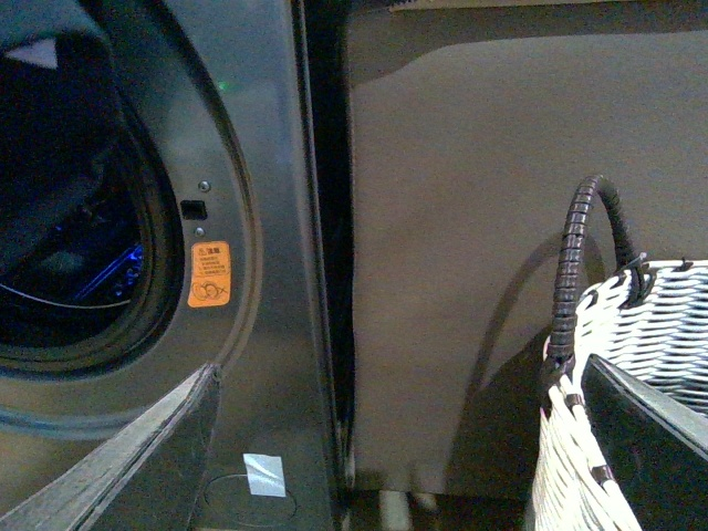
(1) Find the depth of the spot at pixel 646,431. In m, please.
Solution: Approx. 0.080 meters
(2) Work out how far the spot at pixel 396,448 is from the camera's viewpoint. In m, please.
Solution: Approx. 0.452 meters
(3) Report the depth value at the spot at pixel 33,363. In m, please.
Solution: Approx. 0.443 meters
(4) Which has the larger distance to the camera, the spot at pixel 293,162 or the spot at pixel 237,450?
Solution: The spot at pixel 237,450
(5) distance the spot at pixel 293,162 and the spot at pixel 396,448
In m, please.
Solution: Approx. 0.311 meters
